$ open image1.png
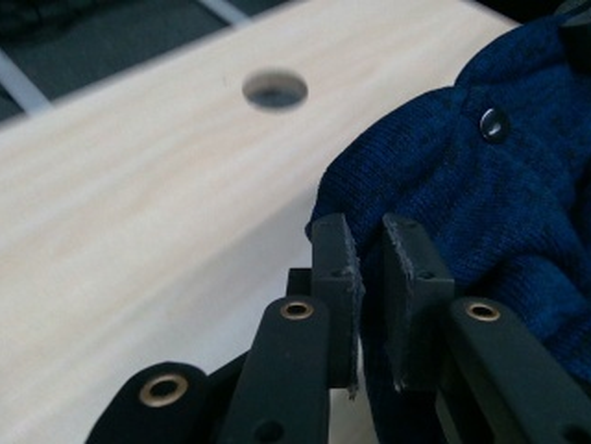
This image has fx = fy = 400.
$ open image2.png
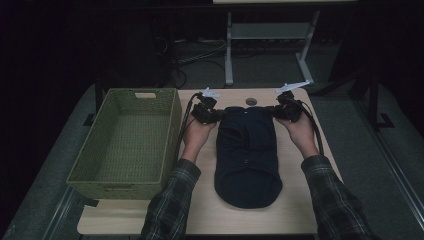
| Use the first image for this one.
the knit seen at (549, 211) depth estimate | 106 millimeters |
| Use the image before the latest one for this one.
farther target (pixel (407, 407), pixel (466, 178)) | pixel (466, 178) |
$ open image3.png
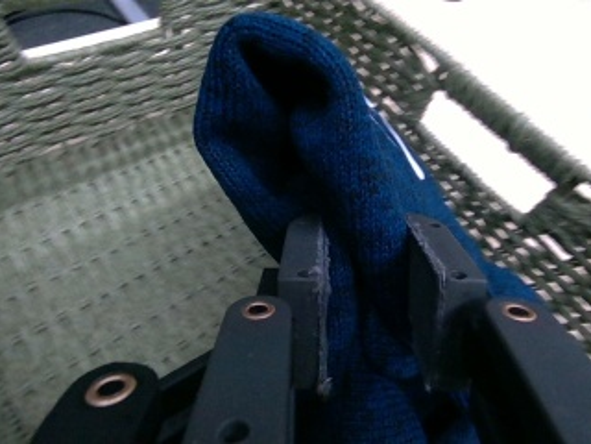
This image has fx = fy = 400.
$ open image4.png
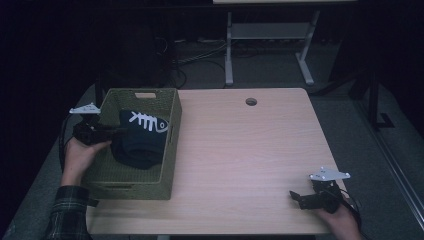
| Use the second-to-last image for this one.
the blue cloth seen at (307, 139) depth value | 94 millimeters |
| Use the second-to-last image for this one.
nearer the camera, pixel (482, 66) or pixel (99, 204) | pixel (99, 204) |
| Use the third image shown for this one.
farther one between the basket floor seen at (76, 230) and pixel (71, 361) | the basket floor seen at (76, 230) |
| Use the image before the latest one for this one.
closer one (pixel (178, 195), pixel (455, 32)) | pixel (178, 195) |
